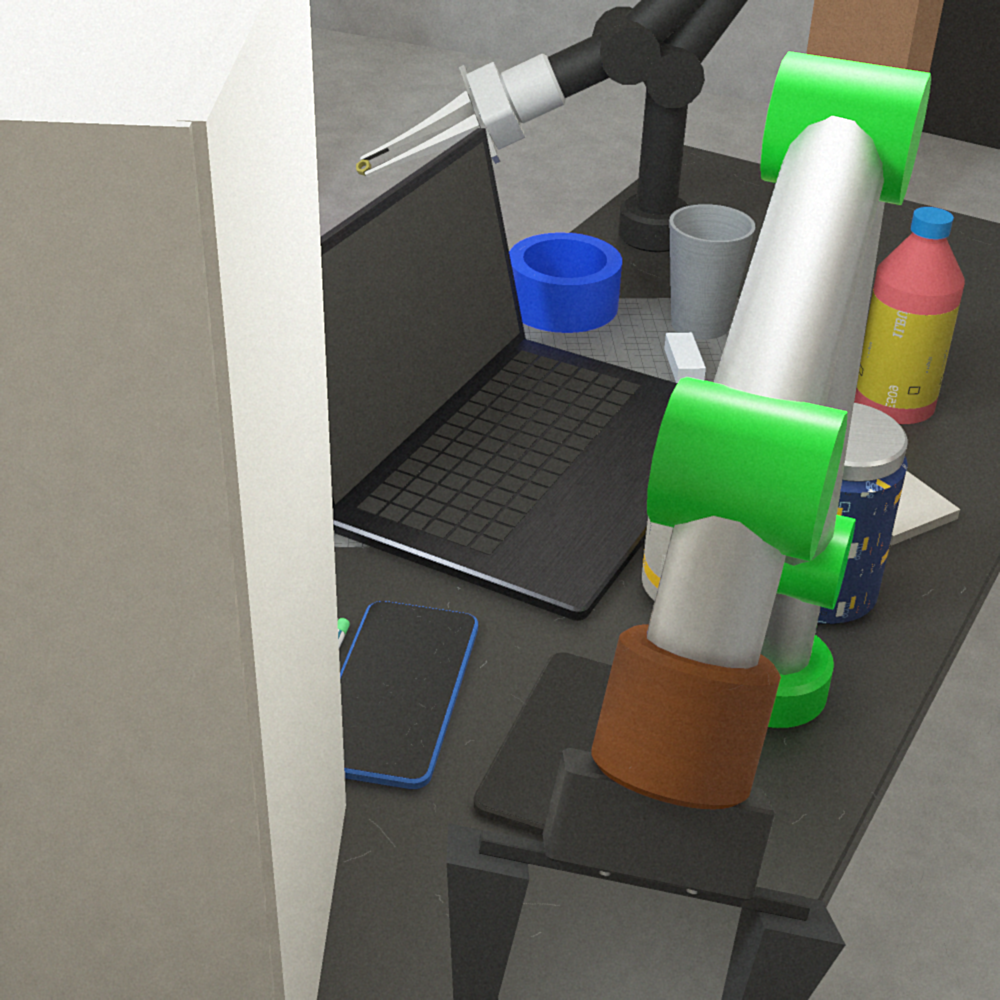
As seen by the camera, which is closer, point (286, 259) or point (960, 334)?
point (286, 259)

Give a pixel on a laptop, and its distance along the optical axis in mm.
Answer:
(474,403), 1233 mm

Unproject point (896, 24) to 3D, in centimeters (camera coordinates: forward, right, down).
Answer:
(298.6, 77.9, -93.5)

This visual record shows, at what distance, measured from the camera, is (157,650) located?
545mm

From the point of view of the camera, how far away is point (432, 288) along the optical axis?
3.895 ft

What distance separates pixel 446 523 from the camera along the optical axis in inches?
43.45

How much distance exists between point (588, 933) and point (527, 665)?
21.7 cm

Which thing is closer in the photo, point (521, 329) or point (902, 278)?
point (902, 278)

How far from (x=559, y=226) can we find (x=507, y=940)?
2.878 m

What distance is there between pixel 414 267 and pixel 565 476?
19.7 centimetres

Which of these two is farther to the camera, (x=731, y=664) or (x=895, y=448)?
(x=895, y=448)

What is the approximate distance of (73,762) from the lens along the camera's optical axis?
1.905 ft

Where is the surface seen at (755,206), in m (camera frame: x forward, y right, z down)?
(1.582, 0.266, -0.306)

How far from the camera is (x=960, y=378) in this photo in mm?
1313

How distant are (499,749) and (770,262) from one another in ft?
1.416

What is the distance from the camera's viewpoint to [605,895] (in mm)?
850

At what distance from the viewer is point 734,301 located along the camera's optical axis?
134.4 centimetres

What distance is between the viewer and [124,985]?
66.2cm

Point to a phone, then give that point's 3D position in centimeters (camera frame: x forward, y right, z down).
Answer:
(402, 691), at (96.6, -6.2, 12.2)
